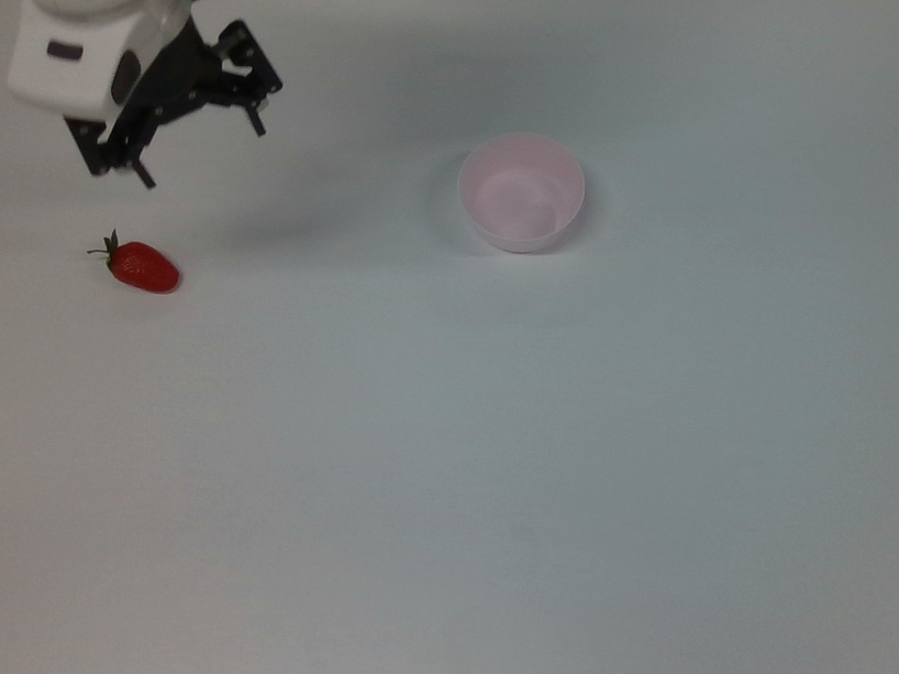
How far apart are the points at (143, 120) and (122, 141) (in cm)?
4.6
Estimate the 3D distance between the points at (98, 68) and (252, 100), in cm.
17.9
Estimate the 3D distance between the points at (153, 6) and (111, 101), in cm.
6.3
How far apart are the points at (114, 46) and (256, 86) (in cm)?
17.5
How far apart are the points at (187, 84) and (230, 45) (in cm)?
5.6
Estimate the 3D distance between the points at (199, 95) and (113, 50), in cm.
12.5
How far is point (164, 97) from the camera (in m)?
0.658
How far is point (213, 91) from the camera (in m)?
0.711
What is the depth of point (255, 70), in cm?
72.4
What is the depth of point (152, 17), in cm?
58.6
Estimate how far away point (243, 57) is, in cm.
70.6
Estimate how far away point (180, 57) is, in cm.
64.3
